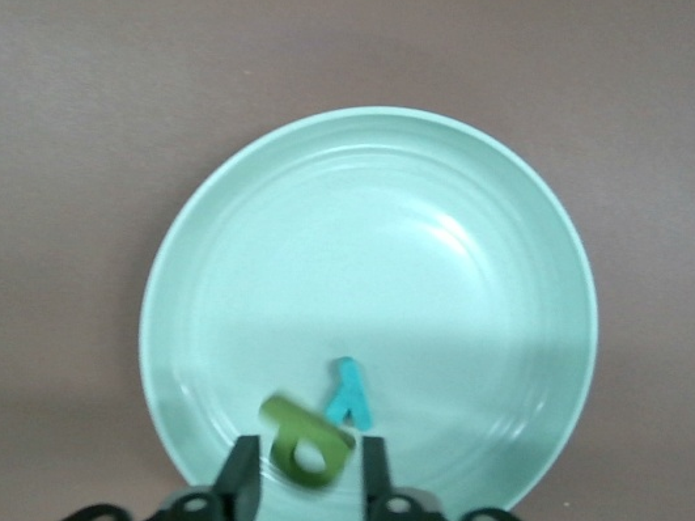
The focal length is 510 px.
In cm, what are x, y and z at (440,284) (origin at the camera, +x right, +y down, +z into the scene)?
(4.3, 1.1, 23.6)

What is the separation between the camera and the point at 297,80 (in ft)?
0.749

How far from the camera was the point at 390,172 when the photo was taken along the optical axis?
22.6 cm

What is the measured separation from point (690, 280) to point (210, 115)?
0.252 meters

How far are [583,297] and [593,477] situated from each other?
105 millimetres

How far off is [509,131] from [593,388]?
0.450 feet

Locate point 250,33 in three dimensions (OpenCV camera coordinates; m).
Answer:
(-0.042, -0.099, 0.224)

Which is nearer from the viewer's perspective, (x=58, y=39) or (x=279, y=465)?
(x=279, y=465)

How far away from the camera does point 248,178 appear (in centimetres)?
20.9

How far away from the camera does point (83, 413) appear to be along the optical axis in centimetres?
22.5

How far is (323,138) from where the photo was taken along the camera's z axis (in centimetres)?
21.2

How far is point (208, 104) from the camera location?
224 millimetres

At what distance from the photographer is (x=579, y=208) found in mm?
250

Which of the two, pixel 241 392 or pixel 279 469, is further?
pixel 241 392

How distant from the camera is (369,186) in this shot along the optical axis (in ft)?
0.743

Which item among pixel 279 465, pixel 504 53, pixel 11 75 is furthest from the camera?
pixel 504 53

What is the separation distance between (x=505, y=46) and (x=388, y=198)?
0.301 feet

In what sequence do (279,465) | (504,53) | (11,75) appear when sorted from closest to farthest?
(279,465) → (11,75) → (504,53)

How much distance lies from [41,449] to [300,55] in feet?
0.697

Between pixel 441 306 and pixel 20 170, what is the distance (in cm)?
19.4

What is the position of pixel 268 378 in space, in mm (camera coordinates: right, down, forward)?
(-36, 54, 228)

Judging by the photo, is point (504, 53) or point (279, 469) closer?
point (279, 469)

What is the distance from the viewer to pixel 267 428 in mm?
228
